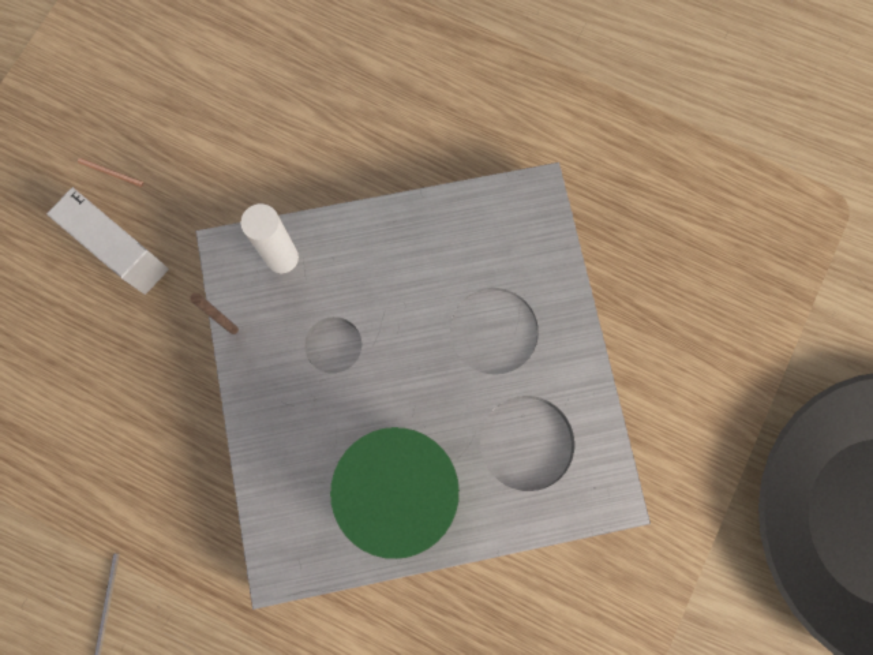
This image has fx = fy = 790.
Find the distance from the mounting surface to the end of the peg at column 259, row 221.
5 cm
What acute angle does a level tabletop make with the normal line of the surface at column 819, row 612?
57 deg
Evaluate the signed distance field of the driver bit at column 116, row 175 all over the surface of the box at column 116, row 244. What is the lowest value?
2 cm
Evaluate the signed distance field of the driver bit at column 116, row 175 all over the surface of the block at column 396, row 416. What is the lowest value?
6 cm
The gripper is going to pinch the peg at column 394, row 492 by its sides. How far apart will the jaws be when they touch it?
5 cm
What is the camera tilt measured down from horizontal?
78 deg
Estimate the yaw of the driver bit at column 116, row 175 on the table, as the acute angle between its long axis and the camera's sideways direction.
21 deg
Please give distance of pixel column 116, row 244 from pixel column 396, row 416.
17 cm
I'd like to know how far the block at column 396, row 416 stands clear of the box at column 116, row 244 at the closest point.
3 cm
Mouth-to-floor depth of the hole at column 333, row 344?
1 cm
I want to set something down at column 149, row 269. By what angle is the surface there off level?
90 deg
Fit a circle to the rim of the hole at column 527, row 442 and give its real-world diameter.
5 cm
